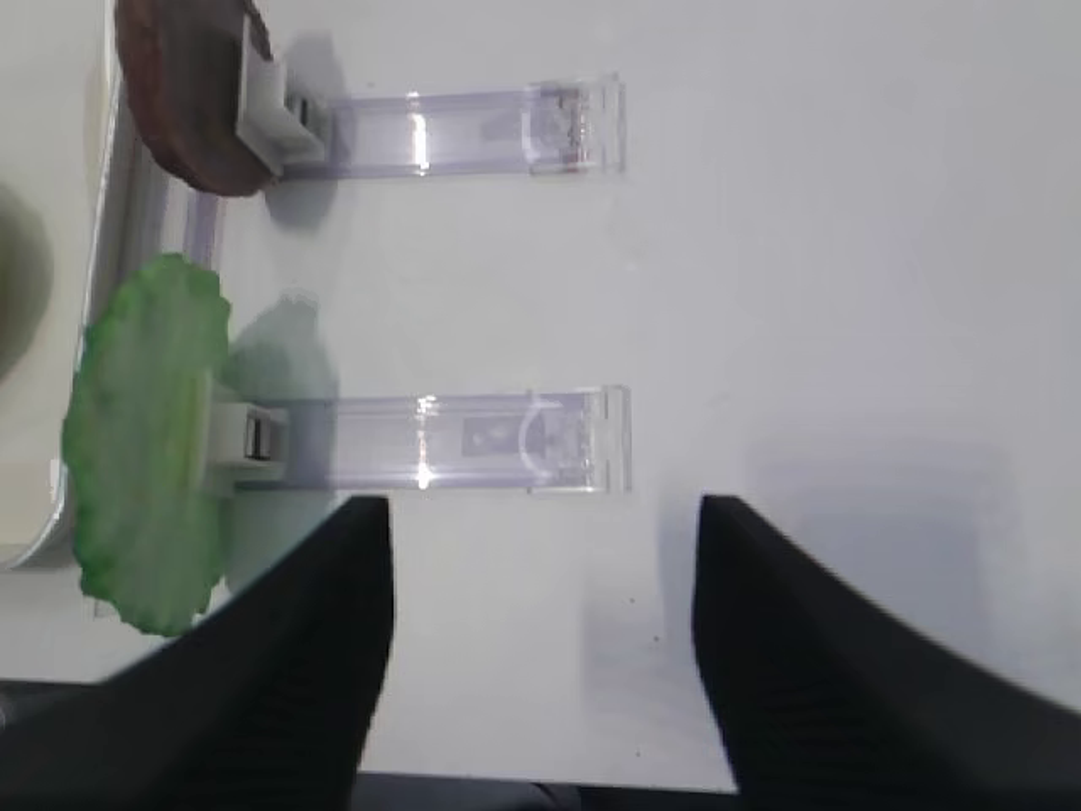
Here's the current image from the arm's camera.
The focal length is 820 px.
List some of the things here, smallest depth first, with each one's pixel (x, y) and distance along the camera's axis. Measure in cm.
- green lettuce leaf: [149, 543]; 23.8 cm
- clear plastic holder: [578, 441]; 30.4 cm
- clear plastic holder: [571, 125]; 33.2 cm
- white tray: [54, 63]; 36.2 cm

